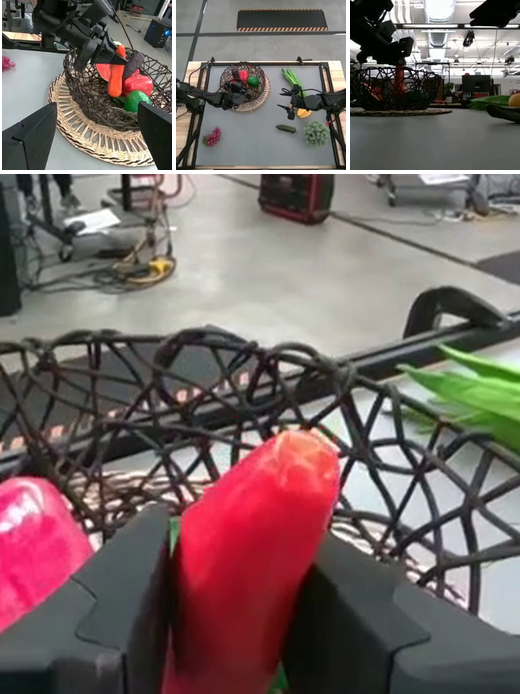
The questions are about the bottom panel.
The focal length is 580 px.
[INFO] camera-to-point at (362, 196) distance: 13.5 feet
[INFO] camera-to-carrot seen at (241, 569) distance: 0.3 feet
[INFO] camera-to-point at (115, 520) distance: 0.9 feet
[INFO] camera-to-point at (312, 208) distance: 11.5 feet
[INFO] camera-to-point at (207, 187) distance: 13.7 feet
[INFO] camera-to-point at (364, 280) distance: 9.5 feet
